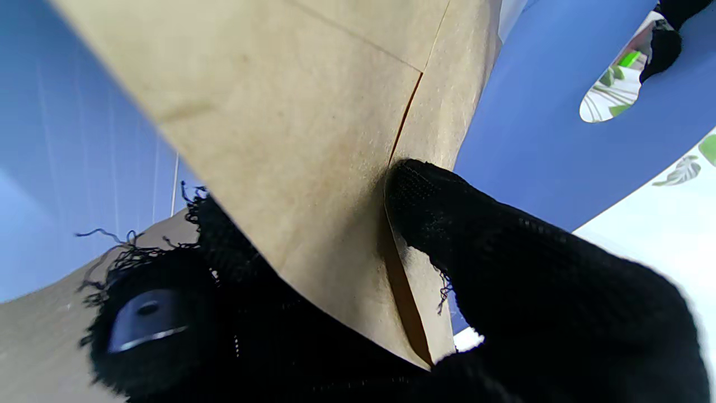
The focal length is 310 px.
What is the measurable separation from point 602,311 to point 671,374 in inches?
0.46

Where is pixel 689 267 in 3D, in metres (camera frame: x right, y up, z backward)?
(0.483, -0.095, -0.428)

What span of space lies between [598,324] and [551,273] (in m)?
0.011

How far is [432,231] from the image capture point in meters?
0.086

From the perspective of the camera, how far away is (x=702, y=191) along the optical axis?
0.519m

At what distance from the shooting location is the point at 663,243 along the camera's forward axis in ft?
1.498

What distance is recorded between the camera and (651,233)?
0.471 meters

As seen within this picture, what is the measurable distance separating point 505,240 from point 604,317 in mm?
22

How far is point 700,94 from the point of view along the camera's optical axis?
10.9cm

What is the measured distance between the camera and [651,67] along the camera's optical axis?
0.131 meters

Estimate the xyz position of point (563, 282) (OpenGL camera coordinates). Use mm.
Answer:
(40, -15, -58)

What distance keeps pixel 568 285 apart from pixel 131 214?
0.615 feet

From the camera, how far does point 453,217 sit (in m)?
0.082

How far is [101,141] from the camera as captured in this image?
130 mm
